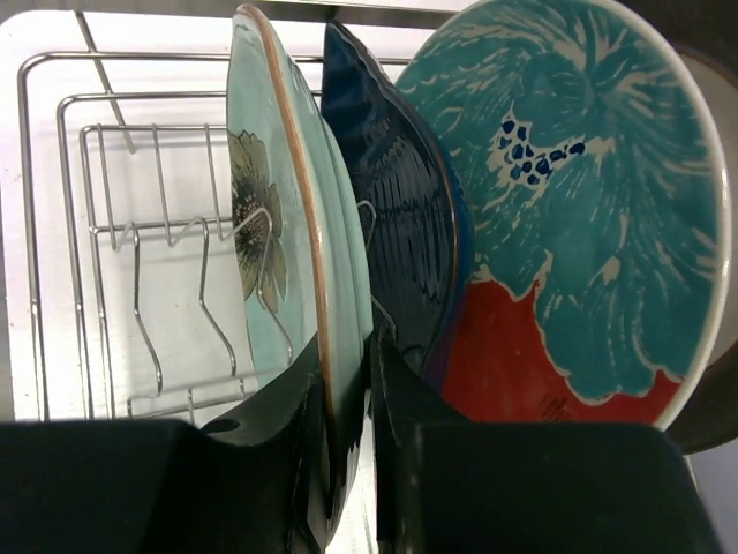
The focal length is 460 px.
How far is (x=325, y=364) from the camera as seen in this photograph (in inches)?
4.31

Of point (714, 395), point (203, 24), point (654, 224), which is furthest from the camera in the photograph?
point (203, 24)

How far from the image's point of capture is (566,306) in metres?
0.19

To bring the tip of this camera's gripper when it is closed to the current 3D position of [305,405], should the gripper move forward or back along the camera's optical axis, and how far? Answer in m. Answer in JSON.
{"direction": "back", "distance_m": 0.064}

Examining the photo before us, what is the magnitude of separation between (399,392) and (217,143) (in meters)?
0.27

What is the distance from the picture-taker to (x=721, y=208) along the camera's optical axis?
0.421 feet

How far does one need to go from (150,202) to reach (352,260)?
222 mm

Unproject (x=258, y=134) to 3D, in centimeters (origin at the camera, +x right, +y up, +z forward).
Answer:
(-4.7, 6.1, 19.1)

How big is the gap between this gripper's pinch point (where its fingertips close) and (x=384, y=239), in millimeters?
69

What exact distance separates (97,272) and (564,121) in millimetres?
267

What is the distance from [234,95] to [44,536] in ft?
0.65

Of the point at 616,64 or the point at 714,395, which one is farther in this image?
the point at 714,395

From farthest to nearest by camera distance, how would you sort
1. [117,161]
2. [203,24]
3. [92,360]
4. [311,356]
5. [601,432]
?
1. [203,24]
2. [117,161]
3. [92,360]
4. [311,356]
5. [601,432]

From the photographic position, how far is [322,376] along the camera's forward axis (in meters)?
0.10

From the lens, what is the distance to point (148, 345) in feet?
0.90

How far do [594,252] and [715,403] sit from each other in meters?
0.07

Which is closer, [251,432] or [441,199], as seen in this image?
[251,432]

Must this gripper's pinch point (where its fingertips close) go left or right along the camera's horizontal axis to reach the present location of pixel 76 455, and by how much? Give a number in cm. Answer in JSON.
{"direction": "left", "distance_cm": 1.6}

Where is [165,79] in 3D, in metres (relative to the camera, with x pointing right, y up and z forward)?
(-0.141, 0.138, 0.310)

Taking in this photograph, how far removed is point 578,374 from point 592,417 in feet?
0.06

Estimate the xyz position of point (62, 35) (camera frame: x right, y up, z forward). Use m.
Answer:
(-0.202, 0.160, 0.295)

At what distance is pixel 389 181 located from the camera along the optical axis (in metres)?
0.20

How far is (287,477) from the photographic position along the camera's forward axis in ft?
0.20

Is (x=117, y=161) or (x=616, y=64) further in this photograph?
(x=117, y=161)

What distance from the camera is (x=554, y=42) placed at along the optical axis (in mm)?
178

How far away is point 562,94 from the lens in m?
0.18

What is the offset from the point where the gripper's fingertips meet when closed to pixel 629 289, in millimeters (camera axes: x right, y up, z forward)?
(100, 16, 17)
